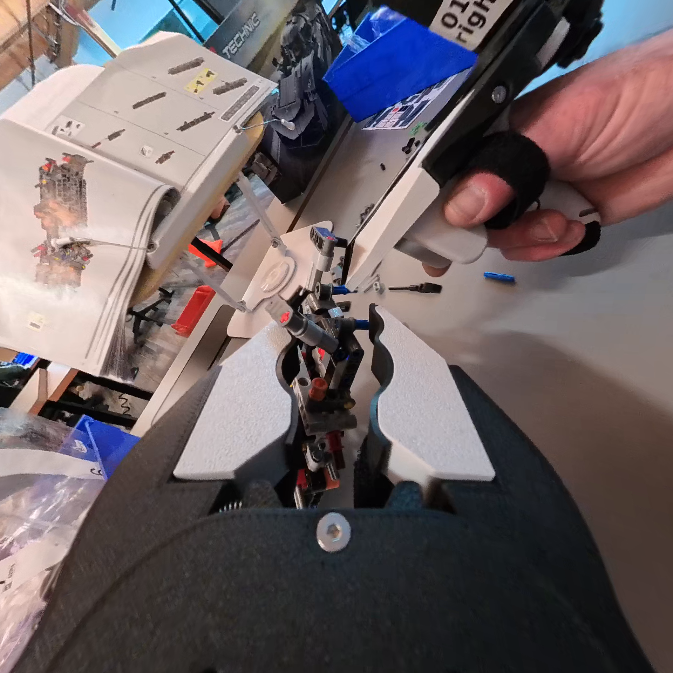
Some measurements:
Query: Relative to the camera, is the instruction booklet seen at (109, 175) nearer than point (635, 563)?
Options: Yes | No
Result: No
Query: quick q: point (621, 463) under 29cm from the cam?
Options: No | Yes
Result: Yes
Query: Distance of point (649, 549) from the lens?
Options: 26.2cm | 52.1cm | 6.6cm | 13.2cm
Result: 13.2cm
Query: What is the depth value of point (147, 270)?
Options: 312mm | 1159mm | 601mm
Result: 312mm
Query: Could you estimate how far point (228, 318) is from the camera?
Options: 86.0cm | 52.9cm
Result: 52.9cm
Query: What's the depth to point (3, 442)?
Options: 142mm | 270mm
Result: 270mm
